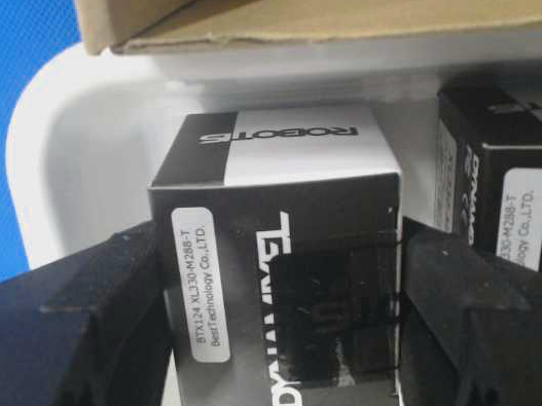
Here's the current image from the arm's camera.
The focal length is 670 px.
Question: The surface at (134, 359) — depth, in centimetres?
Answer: approx. 11.9 centimetres

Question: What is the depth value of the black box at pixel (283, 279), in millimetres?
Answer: approx. 131 millimetres

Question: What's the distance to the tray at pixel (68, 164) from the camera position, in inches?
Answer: approx. 6.2 inches

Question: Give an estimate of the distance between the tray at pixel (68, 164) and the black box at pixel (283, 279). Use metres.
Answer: approx. 0.063 metres

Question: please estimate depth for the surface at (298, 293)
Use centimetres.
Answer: approx. 13.3 centimetres

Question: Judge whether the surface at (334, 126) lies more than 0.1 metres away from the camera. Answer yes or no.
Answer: yes

